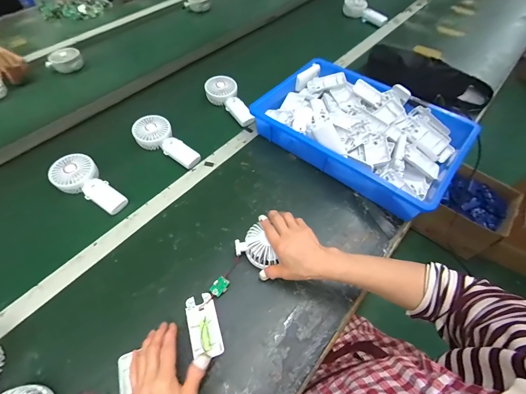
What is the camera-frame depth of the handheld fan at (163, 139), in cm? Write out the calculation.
Edges: (140, 117), (188, 169)
Actual size across the view ≈ 17.6 cm
Size in the image = √((188 − 140)² + (169 − 117)²) = 71 px
Focal length ≈ 270 px
Distance from the camera = focal length × actual size ÷ size in the image = 270 × 17.6 ÷ 71 = 66.9 cm
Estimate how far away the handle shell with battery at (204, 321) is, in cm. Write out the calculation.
Edges: (202, 293), (213, 357)
Actual size across the view ≈ 10.4 cm
Size in the image = √((213 − 202)² + (357 − 293)²) = 65 px
Distance from the camera = focal length × actual size ÷ size in the image = 270 × 10.4 ÷ 65 = 43.2 cm
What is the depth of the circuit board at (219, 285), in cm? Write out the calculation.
Edges: (226, 278), (213, 295)
Actual size across the view ≈ 3.7 cm
Size in the image = √((226 − 213)² + (295 − 278)²) = 21 px
Distance from the camera = focal length × actual size ÷ size in the image = 270 × 3.7 ÷ 21 = 47.6 cm
